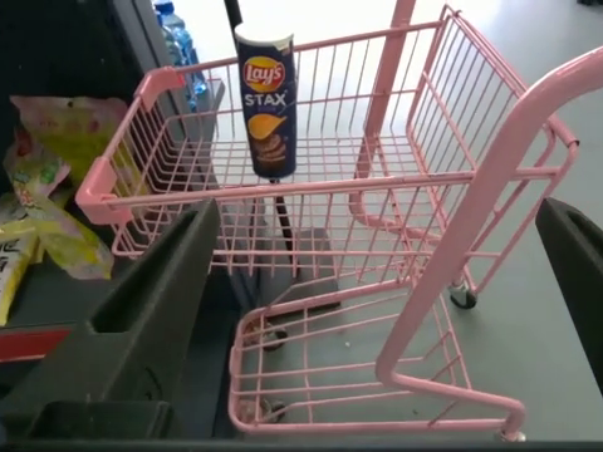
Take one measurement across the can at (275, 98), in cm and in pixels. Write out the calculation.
Physical size ≈ 6.7 cm
Opposite edges: (243, 102), (295, 97)
Size in pixels = √((295 − 243)² + (102 − 97)²) = 52 px
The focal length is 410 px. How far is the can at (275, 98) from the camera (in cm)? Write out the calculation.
Depth = focal length × physical size ÷ size in pixels = 410 × 6.7 ÷ 52 = 52.8 cm
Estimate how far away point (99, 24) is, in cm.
53.0
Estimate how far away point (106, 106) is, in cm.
56.5
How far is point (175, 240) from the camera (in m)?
0.105
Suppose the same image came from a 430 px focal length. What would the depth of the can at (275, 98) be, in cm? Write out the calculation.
Depth = focal length × physical size ÷ size in pixels = 430 × 6.7 ÷ 52 = 55.4 cm
